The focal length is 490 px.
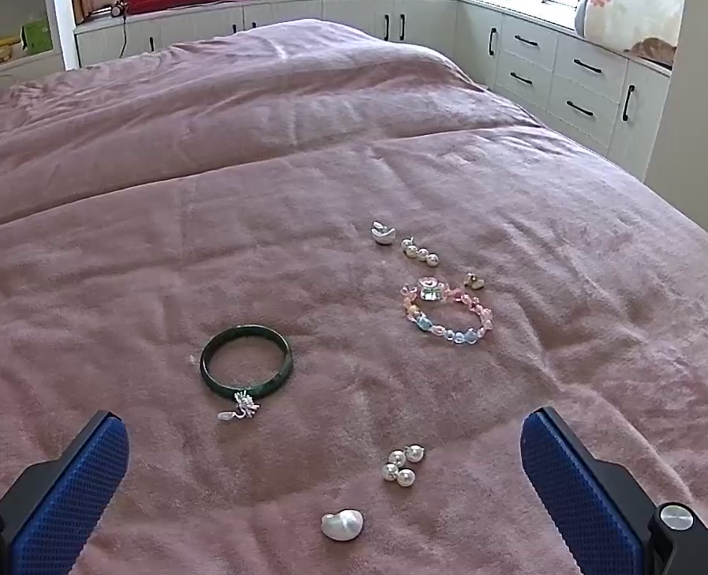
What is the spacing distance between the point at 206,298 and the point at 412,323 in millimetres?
189

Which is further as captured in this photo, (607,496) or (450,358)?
(450,358)

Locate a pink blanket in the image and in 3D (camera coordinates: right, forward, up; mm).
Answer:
(236, 177), at (-155, 619, 147)

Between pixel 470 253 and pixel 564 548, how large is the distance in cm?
30.8

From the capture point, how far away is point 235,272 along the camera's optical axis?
0.46 meters

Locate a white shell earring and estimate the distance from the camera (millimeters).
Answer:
(342,524), 268 millimeters

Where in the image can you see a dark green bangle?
(245, 362)

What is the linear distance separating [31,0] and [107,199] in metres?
1.28

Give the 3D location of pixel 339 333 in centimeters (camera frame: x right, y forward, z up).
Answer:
(-1.2, 40.5, -3.9)

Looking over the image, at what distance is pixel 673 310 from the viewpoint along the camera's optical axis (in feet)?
1.37

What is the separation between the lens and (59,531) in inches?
2.80

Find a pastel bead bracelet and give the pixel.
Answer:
[447, 315]

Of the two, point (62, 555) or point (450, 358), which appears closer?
point (62, 555)

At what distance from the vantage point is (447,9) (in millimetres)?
2079

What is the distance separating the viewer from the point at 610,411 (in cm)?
33.2

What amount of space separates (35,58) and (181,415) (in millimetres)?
1570

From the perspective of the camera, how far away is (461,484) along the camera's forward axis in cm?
29.7

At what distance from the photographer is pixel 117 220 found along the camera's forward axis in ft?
1.76

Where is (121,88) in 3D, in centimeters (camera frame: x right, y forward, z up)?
(-56.1, 101.0, 48.7)

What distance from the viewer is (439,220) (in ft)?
1.75

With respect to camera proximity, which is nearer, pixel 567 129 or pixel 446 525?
pixel 446 525

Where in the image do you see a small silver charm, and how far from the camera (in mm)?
[240, 407], 340 mm
